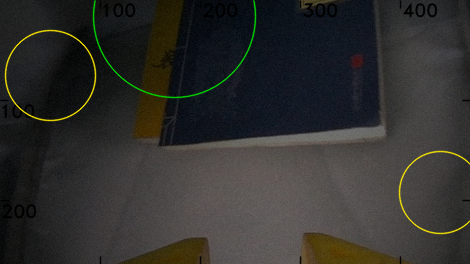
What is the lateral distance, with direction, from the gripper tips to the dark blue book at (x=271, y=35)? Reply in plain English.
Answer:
Laterally, the dark blue book at (x=271, y=35) lies away from the gripper tips by 1.0 cm to the right.
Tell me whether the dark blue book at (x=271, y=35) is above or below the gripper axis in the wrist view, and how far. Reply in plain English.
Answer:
The TCP, moving up or down in the tool frame to center on the dark blue book at (x=271, y=35), needs to go 1.3 cm up.
